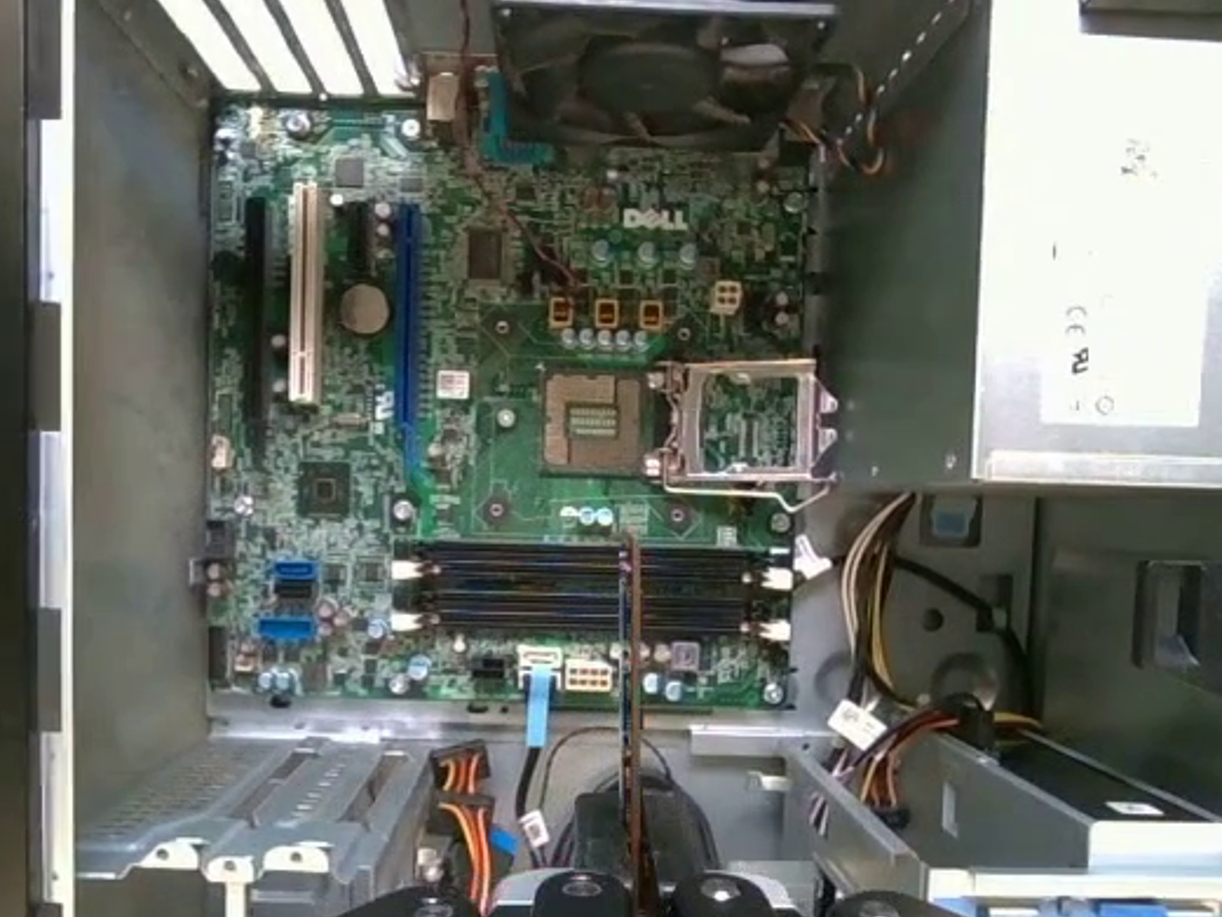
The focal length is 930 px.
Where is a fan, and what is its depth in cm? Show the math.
Location: (700, 73)
Endpoints: (505, 73), (808, 73)
Apparent size = 808 - 505 = 303 px
True size ~ 9.0 cm
Depth = focal length * true size / apparent size = 930 * 9.0 / 303 = 27.6 cm
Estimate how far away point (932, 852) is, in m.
0.349
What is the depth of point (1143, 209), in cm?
24.2
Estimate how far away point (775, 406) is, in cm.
38.3
